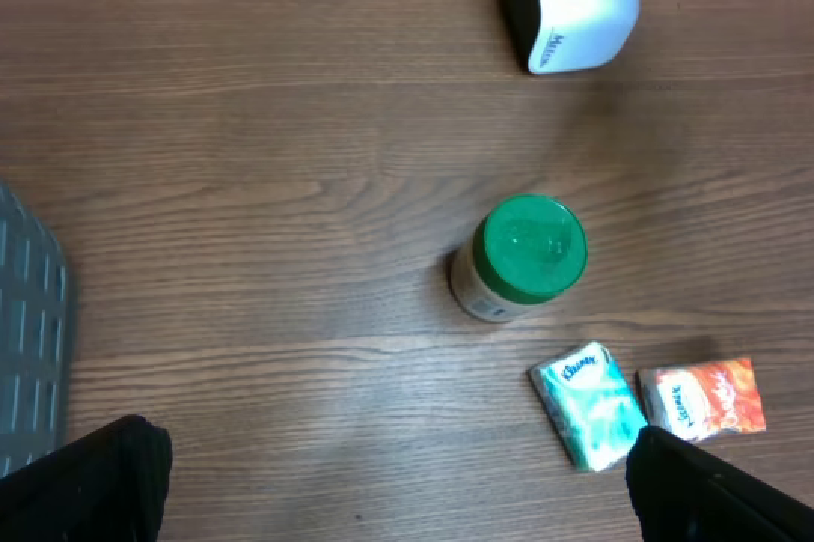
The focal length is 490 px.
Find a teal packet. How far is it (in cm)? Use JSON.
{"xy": [587, 398], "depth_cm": 32.6}
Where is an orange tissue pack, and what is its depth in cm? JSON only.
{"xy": [701, 398], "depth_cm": 33.4}
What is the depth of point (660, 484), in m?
0.086
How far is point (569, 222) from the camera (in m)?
0.299
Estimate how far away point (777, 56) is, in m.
0.478
